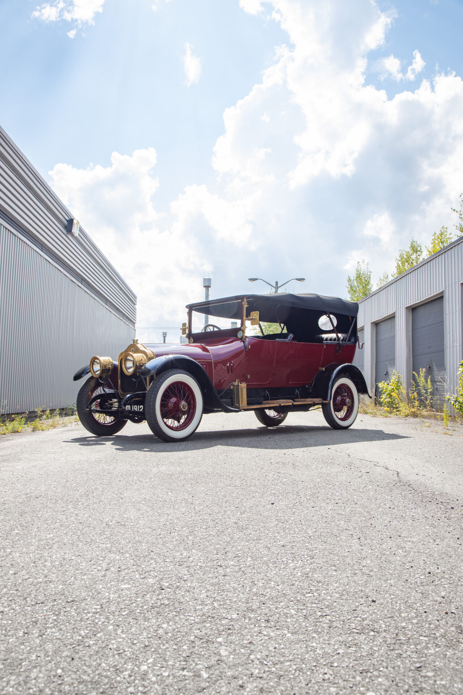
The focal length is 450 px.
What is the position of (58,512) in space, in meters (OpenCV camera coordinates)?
(-1.06, 1.00, 2.73)

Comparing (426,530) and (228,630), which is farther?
(426,530)

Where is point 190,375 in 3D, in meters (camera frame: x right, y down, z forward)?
(-0.55, 0.37, 5.98)

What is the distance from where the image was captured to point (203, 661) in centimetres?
135

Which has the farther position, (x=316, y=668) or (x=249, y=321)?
(x=249, y=321)

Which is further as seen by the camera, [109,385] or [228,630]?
[109,385]

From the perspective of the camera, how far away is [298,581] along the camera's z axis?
187cm

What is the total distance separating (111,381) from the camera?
661 cm

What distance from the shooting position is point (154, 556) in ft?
6.88

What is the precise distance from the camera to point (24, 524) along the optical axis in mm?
2508

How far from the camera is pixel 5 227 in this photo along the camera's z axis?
34.3ft

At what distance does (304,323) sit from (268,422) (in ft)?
6.87

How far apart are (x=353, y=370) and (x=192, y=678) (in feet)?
24.7

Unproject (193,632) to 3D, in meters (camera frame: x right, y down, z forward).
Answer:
(-0.13, 0.95, 1.49)

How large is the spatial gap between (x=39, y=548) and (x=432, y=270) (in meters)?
12.8

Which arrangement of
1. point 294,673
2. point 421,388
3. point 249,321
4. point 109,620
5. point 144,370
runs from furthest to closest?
1. point 421,388
2. point 249,321
3. point 144,370
4. point 109,620
5. point 294,673

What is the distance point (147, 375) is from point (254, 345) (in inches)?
84.1

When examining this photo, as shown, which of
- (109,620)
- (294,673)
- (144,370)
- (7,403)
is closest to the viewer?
(294,673)

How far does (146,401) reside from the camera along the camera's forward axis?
552 centimetres

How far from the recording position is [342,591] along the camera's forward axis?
179cm

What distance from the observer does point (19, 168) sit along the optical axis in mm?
11438

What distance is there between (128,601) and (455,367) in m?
11.4

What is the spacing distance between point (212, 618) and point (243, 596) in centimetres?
19
